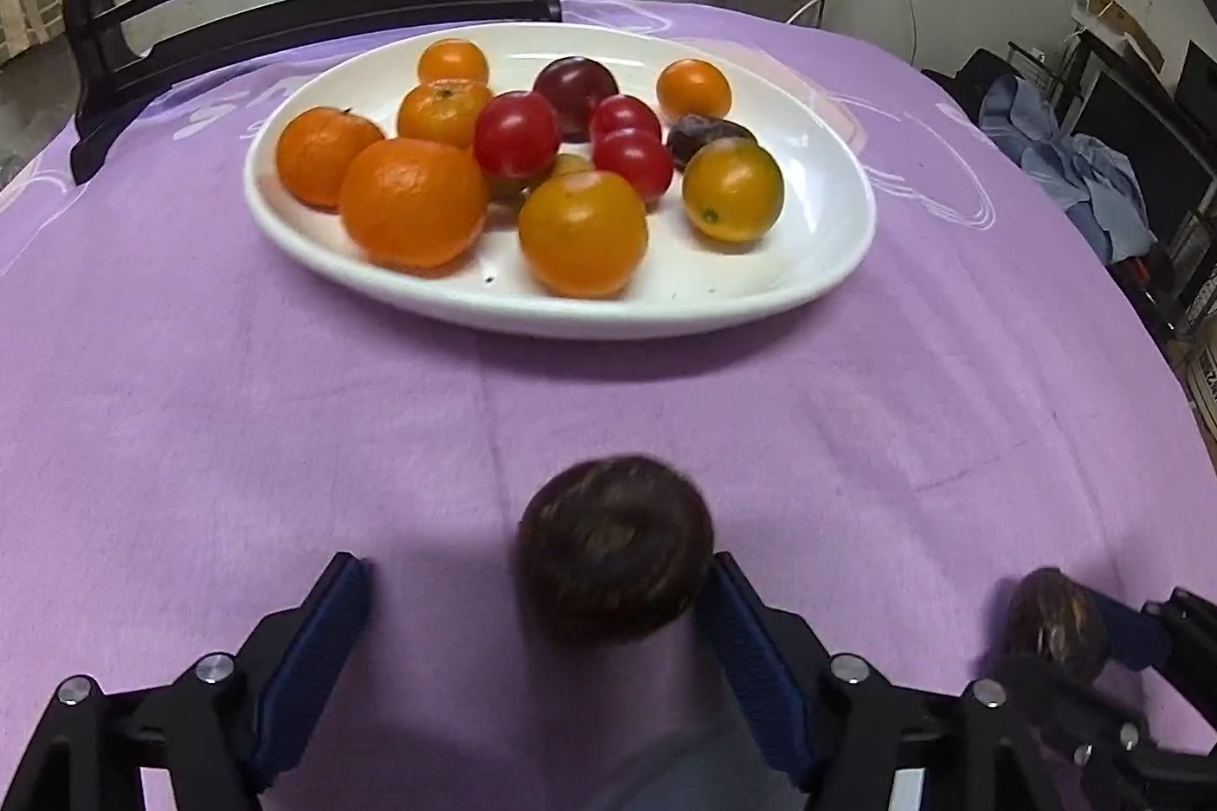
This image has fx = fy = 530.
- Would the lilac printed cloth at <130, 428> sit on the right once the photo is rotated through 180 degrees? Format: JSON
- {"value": "yes"}
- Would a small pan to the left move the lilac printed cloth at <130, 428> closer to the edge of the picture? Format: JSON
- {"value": "no"}
